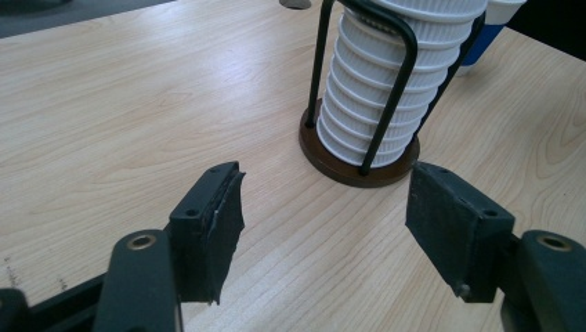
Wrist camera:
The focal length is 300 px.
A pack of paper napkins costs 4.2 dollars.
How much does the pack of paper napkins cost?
4.2 dollars
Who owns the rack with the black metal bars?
Can't tell from the photo.
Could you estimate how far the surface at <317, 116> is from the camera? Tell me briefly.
26.5 cm, roughly.
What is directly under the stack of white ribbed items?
A round brown base is under the stack.
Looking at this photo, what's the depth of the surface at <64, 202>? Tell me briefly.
About 20.7 cm.
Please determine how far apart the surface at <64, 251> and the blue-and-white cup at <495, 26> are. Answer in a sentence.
They're about 42.9 cm apart.
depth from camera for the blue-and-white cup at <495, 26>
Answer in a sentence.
I'd estimate 31.5 cm.
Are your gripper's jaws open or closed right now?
They are open, with a gap between them.
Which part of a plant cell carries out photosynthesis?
The chloroplast
